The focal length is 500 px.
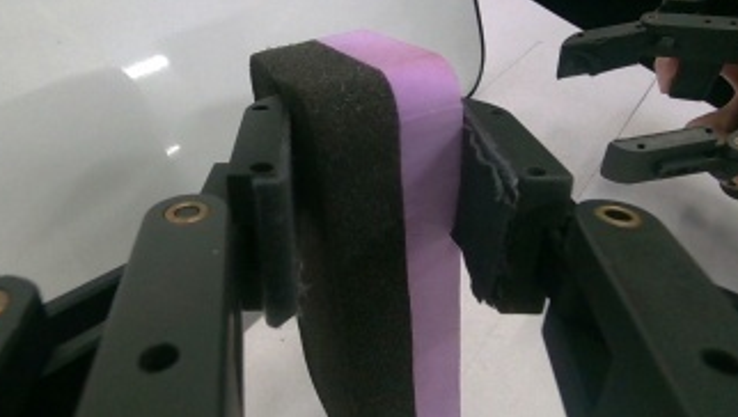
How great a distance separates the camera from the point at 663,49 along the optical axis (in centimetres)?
25.8

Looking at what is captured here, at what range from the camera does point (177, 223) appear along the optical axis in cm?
7.2

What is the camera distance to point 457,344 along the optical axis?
12.1 centimetres

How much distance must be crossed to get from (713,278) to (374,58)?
30.2 centimetres

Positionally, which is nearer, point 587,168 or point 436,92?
point 436,92

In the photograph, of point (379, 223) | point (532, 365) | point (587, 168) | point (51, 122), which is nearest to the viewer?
point (379, 223)

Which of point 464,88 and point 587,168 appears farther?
point 587,168

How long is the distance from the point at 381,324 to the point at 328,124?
0.149 ft

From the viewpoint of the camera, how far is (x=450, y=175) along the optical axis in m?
0.104

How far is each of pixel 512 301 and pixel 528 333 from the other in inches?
6.65

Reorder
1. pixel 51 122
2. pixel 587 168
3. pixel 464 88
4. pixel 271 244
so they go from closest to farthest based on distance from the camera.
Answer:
1. pixel 271 244
2. pixel 51 122
3. pixel 464 88
4. pixel 587 168

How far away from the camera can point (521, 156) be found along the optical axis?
88mm

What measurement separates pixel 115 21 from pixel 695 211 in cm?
36.3

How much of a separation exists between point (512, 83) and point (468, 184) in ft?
0.964

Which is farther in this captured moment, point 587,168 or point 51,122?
point 587,168

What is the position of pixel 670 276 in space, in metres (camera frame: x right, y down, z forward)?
(0.039, 0.009, 0.066)

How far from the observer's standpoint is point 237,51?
0.565ft

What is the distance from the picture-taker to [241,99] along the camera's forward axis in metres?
0.176

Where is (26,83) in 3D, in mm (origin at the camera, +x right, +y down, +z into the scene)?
(-90, -33, 124)

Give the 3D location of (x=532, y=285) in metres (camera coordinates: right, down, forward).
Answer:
(0.029, 0.014, 0.091)

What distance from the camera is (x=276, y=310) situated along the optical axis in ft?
0.280

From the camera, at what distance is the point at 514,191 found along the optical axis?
0.084 metres

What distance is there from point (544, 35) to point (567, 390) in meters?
0.410
